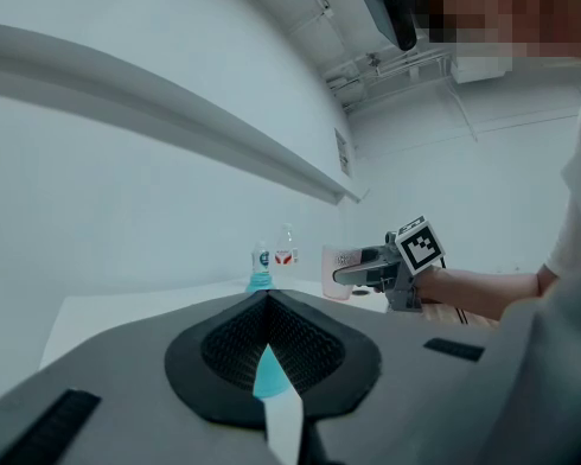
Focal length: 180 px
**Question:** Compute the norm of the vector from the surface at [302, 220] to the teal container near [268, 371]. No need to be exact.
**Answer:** 1236 millimetres.

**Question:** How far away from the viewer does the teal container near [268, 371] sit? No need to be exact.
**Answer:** 178 millimetres.

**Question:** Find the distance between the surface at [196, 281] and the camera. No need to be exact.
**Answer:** 663 millimetres.

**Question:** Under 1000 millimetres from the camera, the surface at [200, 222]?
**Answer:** Yes.

